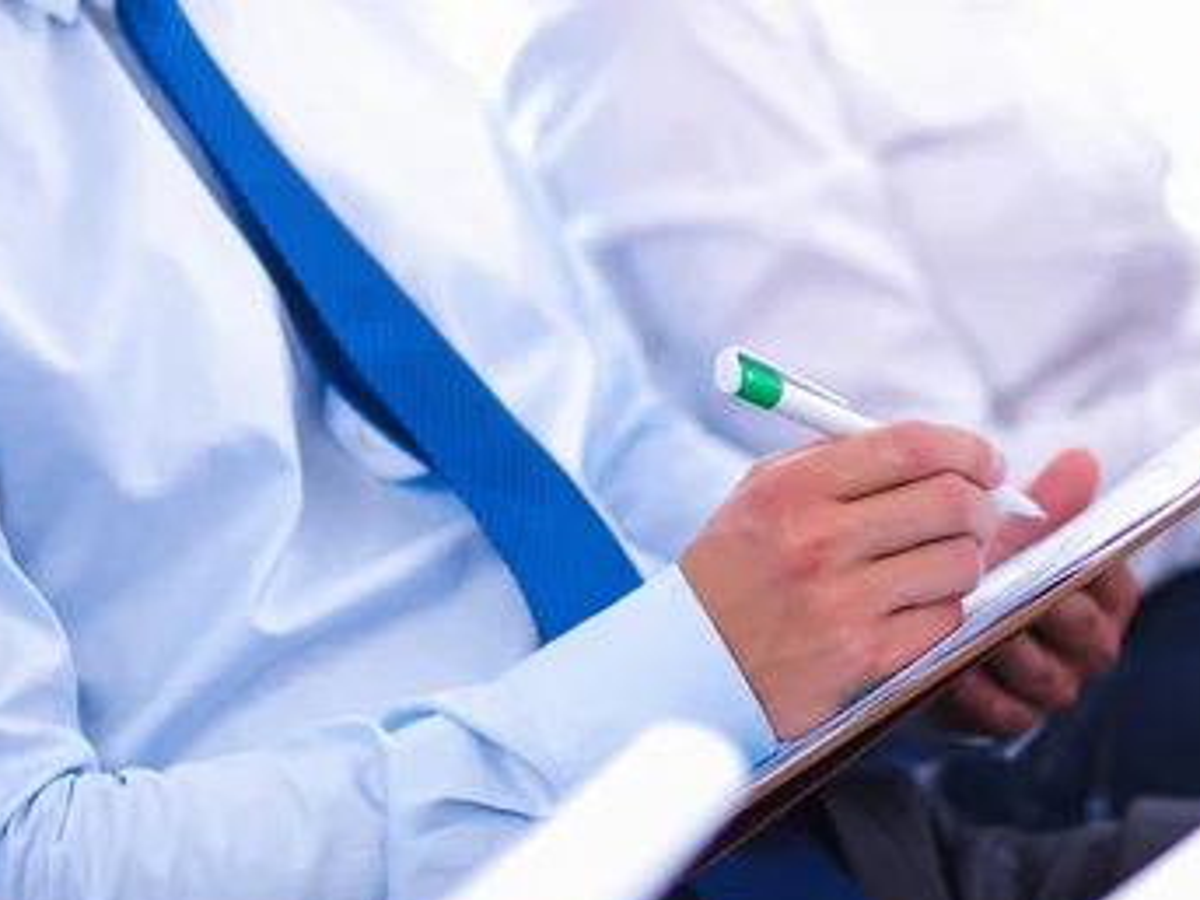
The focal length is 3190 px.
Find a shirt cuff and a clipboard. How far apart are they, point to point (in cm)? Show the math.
Shirt cuff: pixel (638, 681), depth ~ 103.6 cm
Clipboard: pixel (1030, 600), depth ~ 94.2 cm
Difference in the image plane ~ 12.2 cm
Depth difference = 103.6 - 94.2 = 9.4 cm
Total distance = sqrt(difference in the image plane**2 + depth difference**2) = sqrt(12.2**2 + 9.4**2) = 15.4 cm
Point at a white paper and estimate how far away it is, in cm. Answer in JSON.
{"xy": [1082, 537], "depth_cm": 95.9}
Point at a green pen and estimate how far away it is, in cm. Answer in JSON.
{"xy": [820, 411], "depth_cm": 100.4}
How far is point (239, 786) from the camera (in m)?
1.04
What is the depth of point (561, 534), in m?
1.15
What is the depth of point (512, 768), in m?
1.04
